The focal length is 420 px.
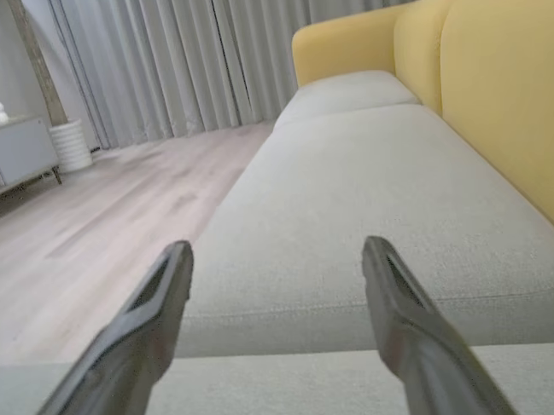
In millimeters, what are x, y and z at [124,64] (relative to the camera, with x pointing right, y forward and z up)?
(-1311, 3628, 1229)

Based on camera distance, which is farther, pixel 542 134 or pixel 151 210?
pixel 151 210

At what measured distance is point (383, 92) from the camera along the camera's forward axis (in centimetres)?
168.0

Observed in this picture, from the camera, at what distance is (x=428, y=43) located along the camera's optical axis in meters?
1.436

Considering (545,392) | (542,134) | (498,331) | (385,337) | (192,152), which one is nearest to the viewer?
(385,337)

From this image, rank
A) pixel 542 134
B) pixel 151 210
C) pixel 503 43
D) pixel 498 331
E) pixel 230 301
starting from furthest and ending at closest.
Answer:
pixel 151 210 > pixel 503 43 > pixel 542 134 > pixel 230 301 > pixel 498 331

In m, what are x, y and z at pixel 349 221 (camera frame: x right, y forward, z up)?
(0.106, 0.619, -0.020)

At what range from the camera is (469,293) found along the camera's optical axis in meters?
0.471

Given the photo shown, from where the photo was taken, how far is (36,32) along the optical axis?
3235mm

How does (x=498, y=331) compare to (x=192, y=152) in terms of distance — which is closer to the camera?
(x=498, y=331)

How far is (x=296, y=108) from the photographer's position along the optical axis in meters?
1.804

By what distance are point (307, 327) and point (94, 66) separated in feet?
12.508

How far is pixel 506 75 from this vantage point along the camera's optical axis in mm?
776

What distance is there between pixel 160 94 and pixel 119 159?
75.8cm

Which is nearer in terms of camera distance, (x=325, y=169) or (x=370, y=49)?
(x=325, y=169)

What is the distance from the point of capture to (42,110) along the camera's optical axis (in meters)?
3.199

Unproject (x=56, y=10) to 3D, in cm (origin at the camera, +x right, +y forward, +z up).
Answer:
(-184.3, 351.5, 165.1)

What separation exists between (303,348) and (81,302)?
1049 millimetres

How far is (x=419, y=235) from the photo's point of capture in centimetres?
55.6

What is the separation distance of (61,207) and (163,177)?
1.949ft

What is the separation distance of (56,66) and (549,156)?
12.781 feet

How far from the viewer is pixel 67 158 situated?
10.223ft

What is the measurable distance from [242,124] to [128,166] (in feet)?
3.556
